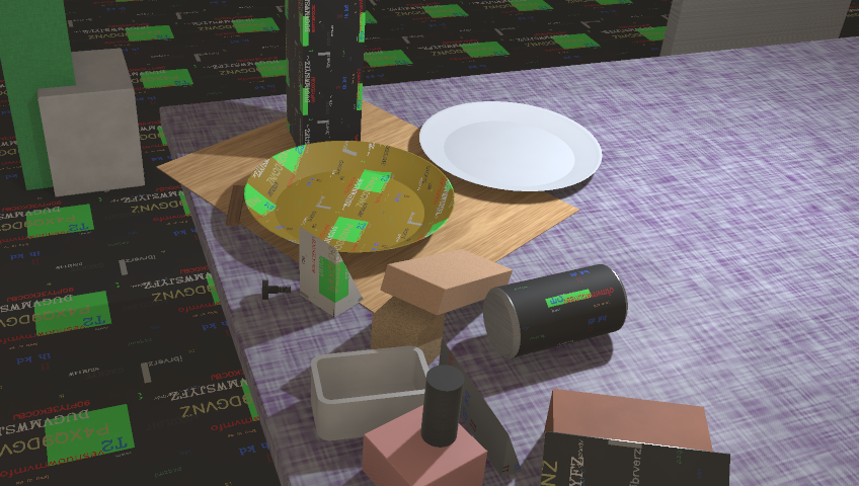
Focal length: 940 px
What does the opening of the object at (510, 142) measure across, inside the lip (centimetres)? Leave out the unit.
22.5
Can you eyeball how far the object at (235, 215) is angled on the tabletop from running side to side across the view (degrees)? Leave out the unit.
87
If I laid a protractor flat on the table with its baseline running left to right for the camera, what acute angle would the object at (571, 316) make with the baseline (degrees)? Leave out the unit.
24
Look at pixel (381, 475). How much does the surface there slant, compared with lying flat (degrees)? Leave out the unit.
90
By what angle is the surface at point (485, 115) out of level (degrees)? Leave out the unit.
20
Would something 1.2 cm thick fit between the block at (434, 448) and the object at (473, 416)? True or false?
true
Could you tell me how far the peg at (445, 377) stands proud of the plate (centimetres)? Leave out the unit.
5.9
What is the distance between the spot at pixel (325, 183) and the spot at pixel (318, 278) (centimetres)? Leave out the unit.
21.8
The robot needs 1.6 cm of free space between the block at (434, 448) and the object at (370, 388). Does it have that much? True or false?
false
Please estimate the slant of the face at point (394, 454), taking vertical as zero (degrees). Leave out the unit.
90
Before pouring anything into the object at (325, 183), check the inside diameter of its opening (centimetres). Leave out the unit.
22.7
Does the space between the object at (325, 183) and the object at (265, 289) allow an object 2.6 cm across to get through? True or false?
true
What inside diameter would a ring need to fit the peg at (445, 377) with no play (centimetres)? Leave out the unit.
2.8
